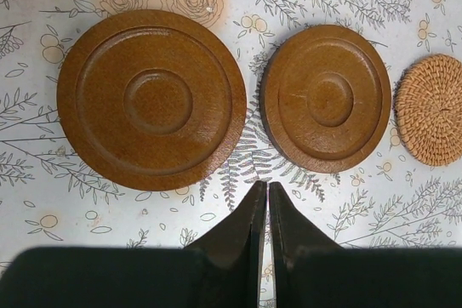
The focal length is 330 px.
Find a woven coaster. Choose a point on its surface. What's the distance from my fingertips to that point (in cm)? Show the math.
Where the fingertips would meet: at (265, 187), depth ≈ 14.9 cm
Woven coaster: at (437, 106), depth ≈ 29.2 cm
Ahead = object depth - fingertip depth = 29.2 - 14.9 = 14.3 cm
Right of the fingertips ≈ 14.9 cm
Down from the fingertips ≈ -5.3 cm
Straight-line distance = √(ahead² + right² + down²) = √(14.3² + 14.9² + (-5.3)²) = 21.3 cm
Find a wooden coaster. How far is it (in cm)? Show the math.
Position in the image: (151, 90)
Opposite edges: (57, 100), (245, 100)
Apparent span = 245 - 57 = 188 px
Physical span ≈ 10.7 cm
Distance = focal length · physical span / apparent span = 330 · 10.7 / 188 = 18.8 cm
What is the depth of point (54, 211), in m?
0.193
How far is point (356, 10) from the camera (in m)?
0.259
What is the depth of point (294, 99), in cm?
23.7
